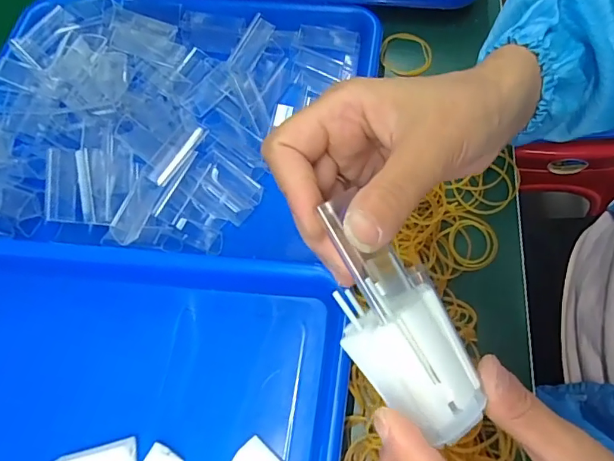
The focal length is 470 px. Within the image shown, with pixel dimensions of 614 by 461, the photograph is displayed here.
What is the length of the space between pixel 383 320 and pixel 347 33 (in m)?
0.303

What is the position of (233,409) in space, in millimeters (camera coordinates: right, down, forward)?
(-44, 113, 330)

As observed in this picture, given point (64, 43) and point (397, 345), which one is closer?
point (397, 345)

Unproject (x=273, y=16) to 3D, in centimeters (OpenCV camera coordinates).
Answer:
(-3.0, -19.1, 40.8)

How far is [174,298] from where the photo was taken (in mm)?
360

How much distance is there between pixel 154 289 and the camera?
14.33 inches

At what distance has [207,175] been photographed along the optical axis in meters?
0.377

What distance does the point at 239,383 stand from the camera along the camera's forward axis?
335 mm

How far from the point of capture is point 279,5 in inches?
16.11

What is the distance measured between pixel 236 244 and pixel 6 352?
0.547 ft

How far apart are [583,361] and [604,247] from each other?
10.9 cm

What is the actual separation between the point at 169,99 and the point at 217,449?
26.6 centimetres

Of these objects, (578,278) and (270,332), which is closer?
(270,332)

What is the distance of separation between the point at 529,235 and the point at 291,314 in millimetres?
306

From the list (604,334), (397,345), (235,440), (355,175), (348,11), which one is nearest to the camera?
(397,345)

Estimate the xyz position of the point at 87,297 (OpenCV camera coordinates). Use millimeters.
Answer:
(-153, 45, 374)

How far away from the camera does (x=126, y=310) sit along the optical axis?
0.366m

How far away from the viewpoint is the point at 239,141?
0.383 m

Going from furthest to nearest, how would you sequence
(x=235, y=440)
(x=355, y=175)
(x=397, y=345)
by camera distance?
(x=235, y=440), (x=355, y=175), (x=397, y=345)

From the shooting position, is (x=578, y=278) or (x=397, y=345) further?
(x=578, y=278)

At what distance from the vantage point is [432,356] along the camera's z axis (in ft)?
0.621

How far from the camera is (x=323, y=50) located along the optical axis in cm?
40.6
